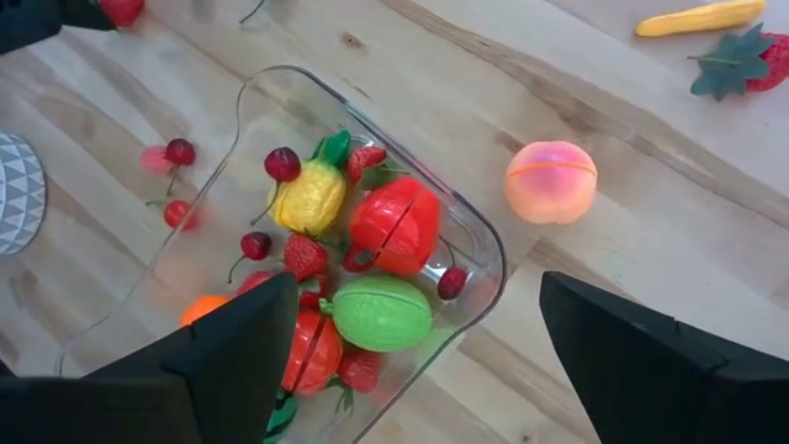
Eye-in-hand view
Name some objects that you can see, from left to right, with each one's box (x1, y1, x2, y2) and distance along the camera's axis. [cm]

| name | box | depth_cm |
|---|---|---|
| clear plastic bin | [58, 67, 505, 444] | 32.5 |
| red toy tomato | [163, 200, 197, 231] | 33.3 |
| red toy cherry | [165, 138, 196, 196] | 33.0 |
| red toy cherry | [228, 232, 271, 284] | 30.6 |
| red toy cherry | [250, 147, 301, 226] | 26.1 |
| green toy melon | [264, 388, 298, 444] | 28.4 |
| yellow toy pineapple | [269, 130, 351, 236] | 26.9 |
| red toy tomato | [282, 312, 343, 395] | 26.2 |
| red toy strawberry | [284, 233, 329, 281] | 27.2 |
| green toy melon | [322, 276, 433, 353] | 25.4 |
| red toy strawberry | [338, 349, 382, 393] | 27.6 |
| red toy tomato | [344, 176, 440, 276] | 24.5 |
| red toy strawberry | [346, 147, 387, 184] | 27.5 |
| orange toy fruit | [504, 141, 598, 224] | 23.3 |

